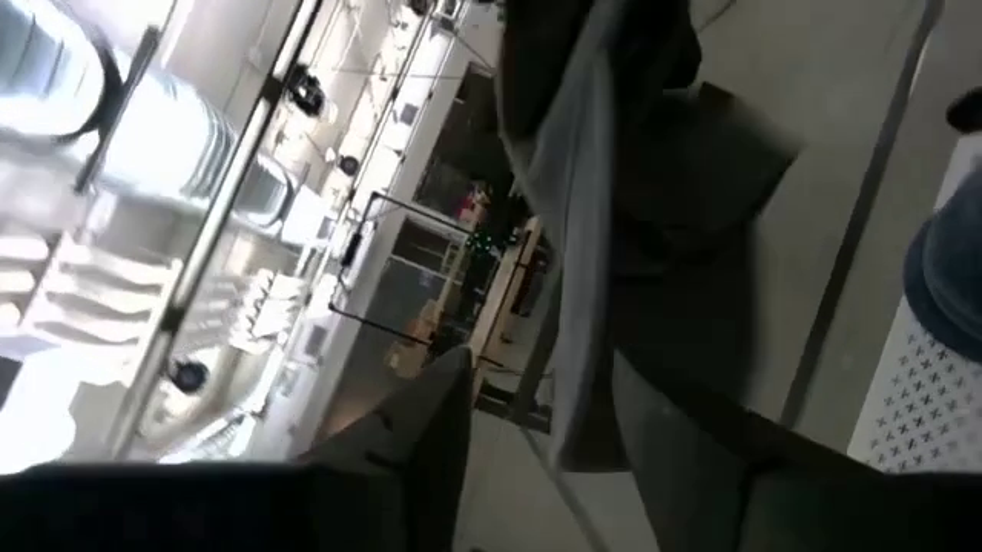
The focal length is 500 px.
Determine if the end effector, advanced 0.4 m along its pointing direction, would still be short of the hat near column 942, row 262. Nope
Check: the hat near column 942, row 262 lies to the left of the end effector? Nope
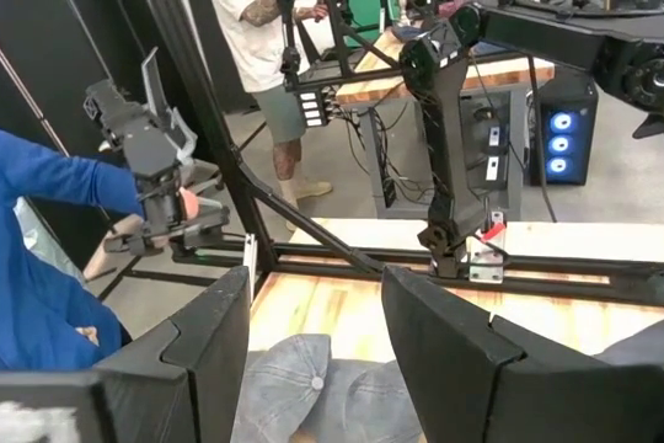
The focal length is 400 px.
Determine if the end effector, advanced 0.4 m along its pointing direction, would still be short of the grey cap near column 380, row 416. Nope
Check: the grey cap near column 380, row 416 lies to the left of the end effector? Nope
